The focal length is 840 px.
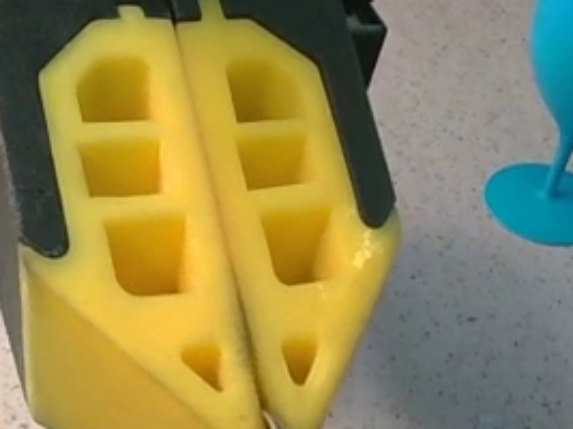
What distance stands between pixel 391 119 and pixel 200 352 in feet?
1.664

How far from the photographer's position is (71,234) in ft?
0.328

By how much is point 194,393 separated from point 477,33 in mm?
631

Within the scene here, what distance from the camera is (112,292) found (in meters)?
0.099

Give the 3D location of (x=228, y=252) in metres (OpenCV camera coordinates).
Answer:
(-0.007, 0.005, 0.106)

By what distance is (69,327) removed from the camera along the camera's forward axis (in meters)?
0.099

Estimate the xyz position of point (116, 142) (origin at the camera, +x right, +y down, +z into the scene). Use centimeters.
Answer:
(-2.2, -0.9, 10.7)

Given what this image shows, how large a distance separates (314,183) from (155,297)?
2.7 centimetres

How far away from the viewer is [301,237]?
0.113 meters

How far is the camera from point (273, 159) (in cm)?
11.6

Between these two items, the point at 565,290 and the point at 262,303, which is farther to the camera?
the point at 565,290

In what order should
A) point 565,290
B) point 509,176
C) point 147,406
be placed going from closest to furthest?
point 147,406 → point 565,290 → point 509,176

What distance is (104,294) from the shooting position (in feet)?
0.323

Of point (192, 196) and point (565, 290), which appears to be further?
point (565, 290)

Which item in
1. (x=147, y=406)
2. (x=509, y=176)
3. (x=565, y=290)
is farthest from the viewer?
(x=509, y=176)

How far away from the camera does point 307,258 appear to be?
0.115 metres

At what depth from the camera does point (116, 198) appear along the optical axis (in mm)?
104

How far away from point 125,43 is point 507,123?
0.515 meters

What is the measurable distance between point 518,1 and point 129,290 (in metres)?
0.681

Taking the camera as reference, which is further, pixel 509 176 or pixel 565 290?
pixel 509 176

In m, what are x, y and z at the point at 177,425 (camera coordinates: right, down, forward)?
(-0.013, 0.026, 0.100)

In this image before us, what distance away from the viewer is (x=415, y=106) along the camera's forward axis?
0.609m

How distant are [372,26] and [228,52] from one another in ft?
0.178
